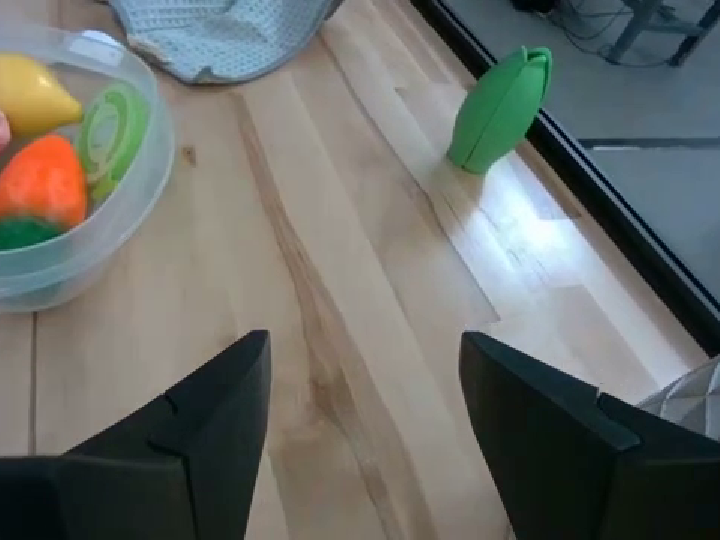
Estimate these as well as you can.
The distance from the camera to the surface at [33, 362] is 7.9 in.
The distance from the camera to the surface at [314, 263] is 10.9 in.
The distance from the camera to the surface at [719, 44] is 152.7 in.
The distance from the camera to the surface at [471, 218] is 13.4 in.
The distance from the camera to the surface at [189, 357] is 8.7 in.
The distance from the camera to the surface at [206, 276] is 9.9 in.
